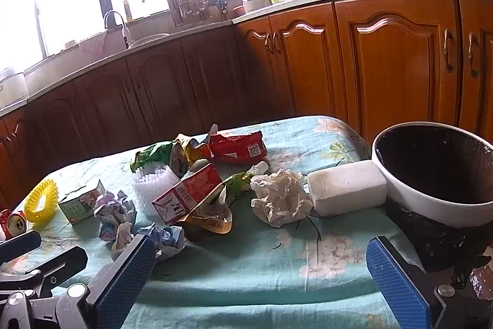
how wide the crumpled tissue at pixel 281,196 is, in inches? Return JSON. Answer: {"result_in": 2.2}
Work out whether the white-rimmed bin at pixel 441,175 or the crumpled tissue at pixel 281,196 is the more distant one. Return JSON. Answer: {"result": "white-rimmed bin"}
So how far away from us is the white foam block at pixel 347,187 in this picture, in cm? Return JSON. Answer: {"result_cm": 23.9}
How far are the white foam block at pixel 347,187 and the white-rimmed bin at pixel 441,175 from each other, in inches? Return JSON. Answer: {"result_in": 8.6}
